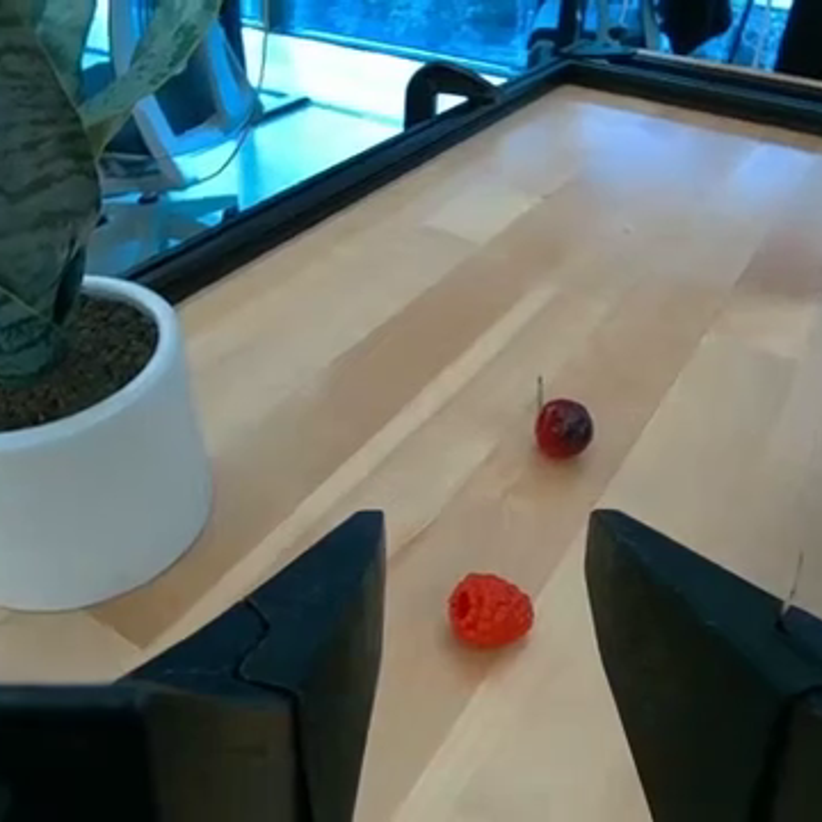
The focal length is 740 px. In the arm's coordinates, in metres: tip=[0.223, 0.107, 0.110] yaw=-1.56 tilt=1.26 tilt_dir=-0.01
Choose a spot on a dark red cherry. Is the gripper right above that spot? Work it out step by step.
Dark red cherry: pixel (562, 428)
Where the gripper would land: below the image
Gap right in the image ≈ 0.056 m
Gap up in the image ≈ 0.158 m
Image right, in the arm's axes = (cos(yaw), sin(yaw)) = (cos(-1.56), sin(-1.56)) = (0.011, -1.000)
Image up, in the arm's axes = (-sin(yaw), cos(yaw)) = (1.000, 0.011)
Move = gap right * image right + gap up * image up = 0.056 * (0.011, -1.000) + 0.158 * (1.000, 0.011) = (0.159, -0.054) m
New position = tip + move = (0.223, 0.107) + (0.159, -0.054) = (0.382, 0.053) m
Length of the move = sqrt(0.159^2 + (-0.054)^2) = 0.168 m
Lined up (within 0.02 m)? 0.168 >= 0.02, so no
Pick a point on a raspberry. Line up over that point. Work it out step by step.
Raspberry: pixel (487, 610)
Where the gripper would land: below the image
Gap right in the image ≈ 0.019 m
Gap up in the image ≈ 0.070 m
Image right, in the arm's axes = (cos(yaw), sin(yaw)) = (cos(-1.56), sin(-1.56)) = (0.011, -1.000)
Image up, in the arm's axes = (-sin(yaw), cos(yaw)) = (1.000, 0.011)
Move = gap right * image right + gap up * image up = 0.019 * (0.011, -1.000) + 0.070 * (1.000, 0.011) = (0.070, -0.018) m
New position = tip + move = (0.223, 0.107) + (0.070, -0.018) = (0.293, 0.089) m
Length of the move = sqrt(0.070^2 + (-0.018)^2) = 0.072 m
Lined up to begin with (within 0.02 m)? 0.072 >= 0.02, so no
